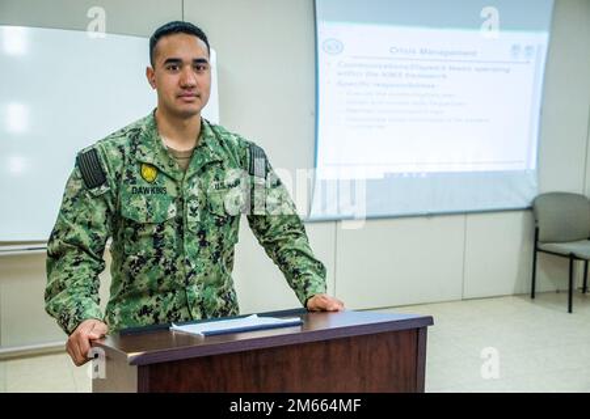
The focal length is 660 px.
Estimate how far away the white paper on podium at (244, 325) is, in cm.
135.1
